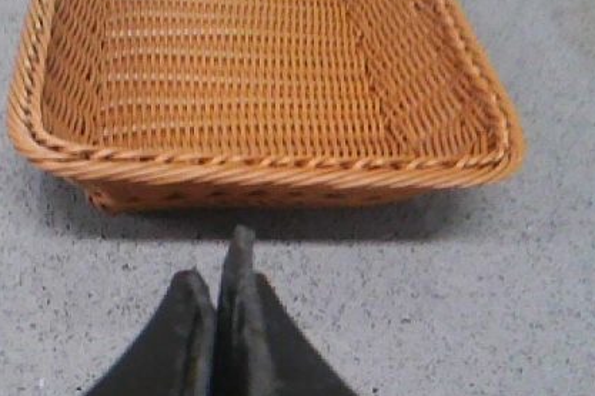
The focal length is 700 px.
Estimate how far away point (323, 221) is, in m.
0.374
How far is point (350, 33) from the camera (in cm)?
47.2
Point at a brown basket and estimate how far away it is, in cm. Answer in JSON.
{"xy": [248, 37], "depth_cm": 45.6}
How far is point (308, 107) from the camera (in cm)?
41.6
